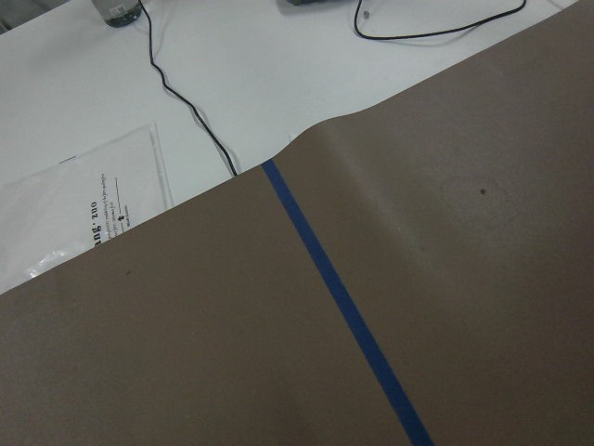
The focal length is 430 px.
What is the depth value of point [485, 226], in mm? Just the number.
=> 284
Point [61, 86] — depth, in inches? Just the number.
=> 26.3
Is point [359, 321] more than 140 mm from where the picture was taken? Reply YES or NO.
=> YES.
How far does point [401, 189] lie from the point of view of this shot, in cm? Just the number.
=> 31.3
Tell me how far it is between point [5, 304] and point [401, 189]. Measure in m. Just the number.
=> 0.322
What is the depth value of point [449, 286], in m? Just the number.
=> 0.269
